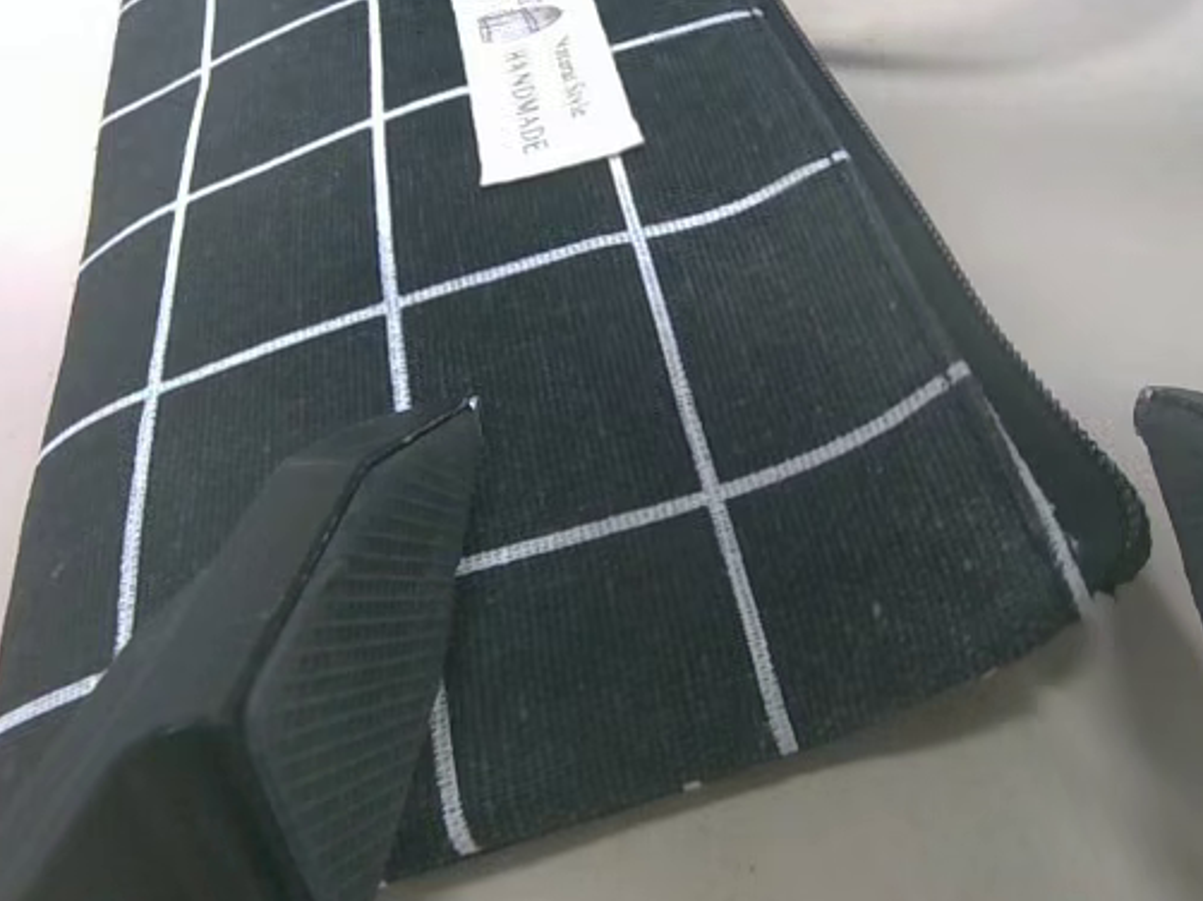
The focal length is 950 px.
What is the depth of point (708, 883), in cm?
9.9
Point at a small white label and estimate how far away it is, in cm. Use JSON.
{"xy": [535, 37], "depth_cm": 15.2}
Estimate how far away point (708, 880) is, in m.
0.099
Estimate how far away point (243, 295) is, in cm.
13.0
